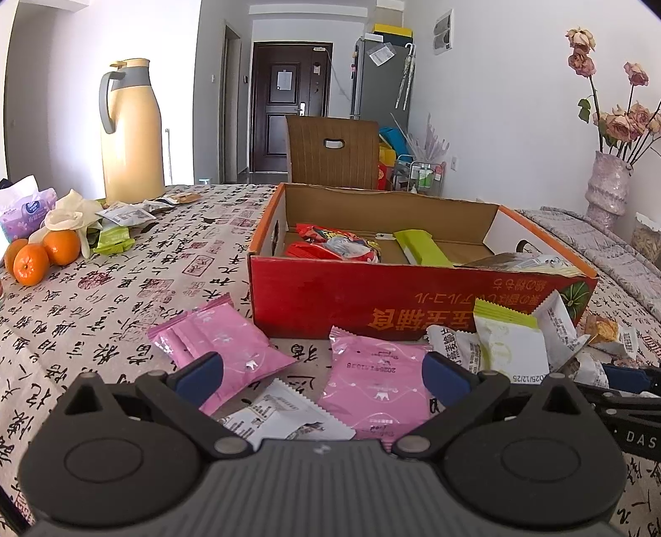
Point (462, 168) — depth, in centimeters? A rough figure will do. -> 173 centimeters.
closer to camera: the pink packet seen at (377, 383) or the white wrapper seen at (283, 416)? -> The white wrapper.
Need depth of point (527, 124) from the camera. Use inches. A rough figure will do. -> 41 inches.
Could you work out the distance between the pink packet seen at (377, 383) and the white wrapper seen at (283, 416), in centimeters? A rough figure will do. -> 6 centimeters.
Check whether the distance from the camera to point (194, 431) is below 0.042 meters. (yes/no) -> No.
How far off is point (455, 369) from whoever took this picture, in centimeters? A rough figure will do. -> 11 centimeters.
